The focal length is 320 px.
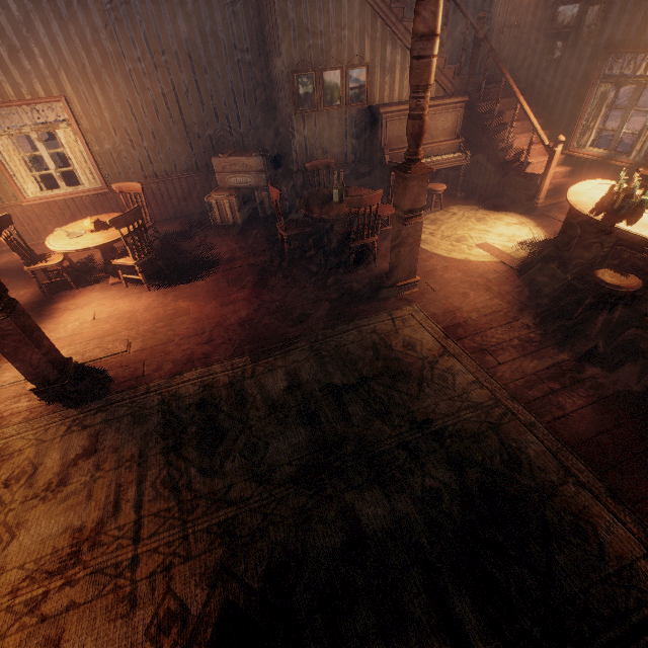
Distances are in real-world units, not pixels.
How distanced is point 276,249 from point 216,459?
4.06 meters

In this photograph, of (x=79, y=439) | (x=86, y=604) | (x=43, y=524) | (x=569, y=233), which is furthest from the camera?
(x=569, y=233)

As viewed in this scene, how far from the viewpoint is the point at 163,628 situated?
204 centimetres

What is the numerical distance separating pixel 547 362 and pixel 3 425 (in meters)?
5.79

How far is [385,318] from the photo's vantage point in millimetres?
4230

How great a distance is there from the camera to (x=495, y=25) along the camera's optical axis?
7.41m

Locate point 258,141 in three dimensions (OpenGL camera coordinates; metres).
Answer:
(-1.49, 4.16, -7.38)

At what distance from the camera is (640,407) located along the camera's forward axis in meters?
3.03

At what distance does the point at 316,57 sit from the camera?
228 inches

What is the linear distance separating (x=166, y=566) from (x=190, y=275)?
13.8 ft

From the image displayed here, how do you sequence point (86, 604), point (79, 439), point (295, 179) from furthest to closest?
1. point (295, 179)
2. point (79, 439)
3. point (86, 604)

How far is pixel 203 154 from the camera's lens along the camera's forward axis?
23.4 ft

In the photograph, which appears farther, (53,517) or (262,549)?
(53,517)

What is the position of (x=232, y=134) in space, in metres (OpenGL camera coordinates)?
(-2.01, 4.17, -7.11)

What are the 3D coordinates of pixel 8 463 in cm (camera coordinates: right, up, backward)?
(-292, -129, -300)

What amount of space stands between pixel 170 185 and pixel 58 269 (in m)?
2.99

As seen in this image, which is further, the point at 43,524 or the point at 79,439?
the point at 79,439

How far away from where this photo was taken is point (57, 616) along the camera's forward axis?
212cm

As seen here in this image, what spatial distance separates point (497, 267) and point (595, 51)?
4649mm

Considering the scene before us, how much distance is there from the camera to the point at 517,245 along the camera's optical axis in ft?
18.0

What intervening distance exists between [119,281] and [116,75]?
12.8 ft

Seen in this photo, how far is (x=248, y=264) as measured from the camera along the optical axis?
5625 mm

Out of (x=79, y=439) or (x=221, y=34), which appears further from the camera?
(x=221, y=34)
